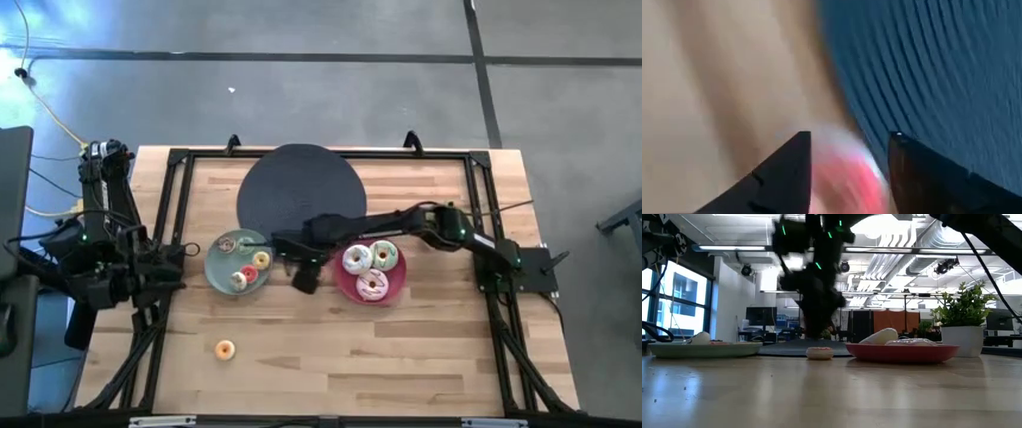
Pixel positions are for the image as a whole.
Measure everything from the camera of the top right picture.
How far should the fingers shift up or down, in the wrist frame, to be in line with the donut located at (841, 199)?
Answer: 45 millimetres down
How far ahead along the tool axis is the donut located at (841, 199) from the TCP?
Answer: 28 millimetres
